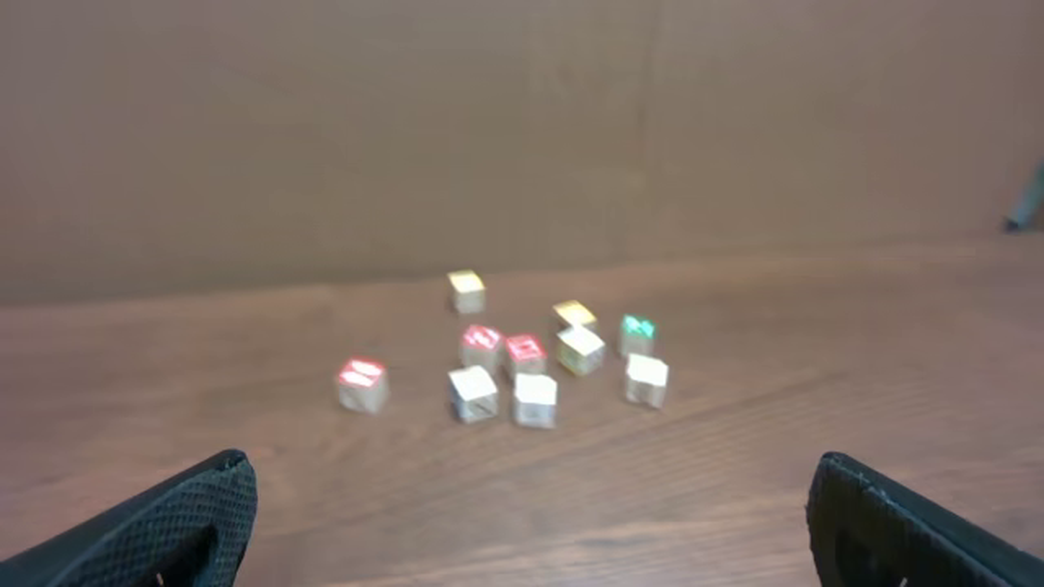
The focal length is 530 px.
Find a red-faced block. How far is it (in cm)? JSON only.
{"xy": [480, 341], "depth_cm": 49.6}
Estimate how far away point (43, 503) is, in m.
0.364
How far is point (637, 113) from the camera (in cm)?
61.5
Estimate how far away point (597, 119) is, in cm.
60.9
